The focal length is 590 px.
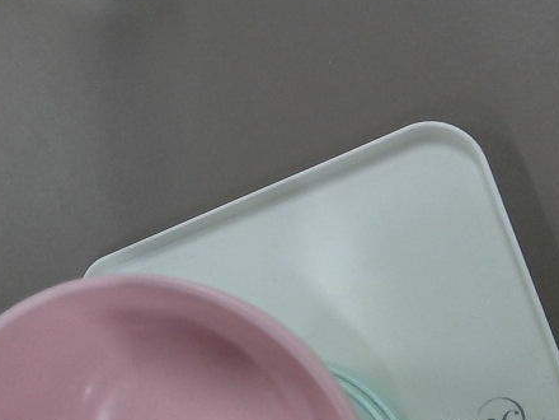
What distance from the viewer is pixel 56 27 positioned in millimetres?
475

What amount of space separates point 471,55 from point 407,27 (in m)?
0.043

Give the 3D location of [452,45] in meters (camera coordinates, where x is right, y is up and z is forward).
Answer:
(0.099, 0.094, 0.328)

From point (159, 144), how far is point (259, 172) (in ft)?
0.278

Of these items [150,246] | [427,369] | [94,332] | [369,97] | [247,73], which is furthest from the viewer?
[150,246]

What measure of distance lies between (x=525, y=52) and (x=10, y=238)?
41.0 cm

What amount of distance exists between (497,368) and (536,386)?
22mm

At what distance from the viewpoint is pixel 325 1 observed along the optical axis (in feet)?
1.202

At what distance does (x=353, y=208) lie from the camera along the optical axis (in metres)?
0.353

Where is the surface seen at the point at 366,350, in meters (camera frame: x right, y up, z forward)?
(0.052, -0.084, 0.347)

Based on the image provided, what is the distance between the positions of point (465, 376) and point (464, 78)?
0.548 ft

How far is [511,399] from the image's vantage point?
30.7 cm

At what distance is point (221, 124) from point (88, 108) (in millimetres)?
120

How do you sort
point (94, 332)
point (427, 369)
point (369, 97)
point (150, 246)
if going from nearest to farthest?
point (94, 332)
point (427, 369)
point (369, 97)
point (150, 246)

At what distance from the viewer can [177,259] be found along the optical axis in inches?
16.32

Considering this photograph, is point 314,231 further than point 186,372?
Yes

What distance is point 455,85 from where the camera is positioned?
327 mm

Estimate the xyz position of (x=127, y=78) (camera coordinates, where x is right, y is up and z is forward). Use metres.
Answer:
(-0.110, 0.096, 0.440)

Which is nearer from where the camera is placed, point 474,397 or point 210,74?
point 474,397

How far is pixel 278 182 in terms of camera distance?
36.9 cm

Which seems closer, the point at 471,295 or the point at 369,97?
the point at 471,295

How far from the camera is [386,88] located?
1.137 ft

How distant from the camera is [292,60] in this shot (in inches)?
14.81
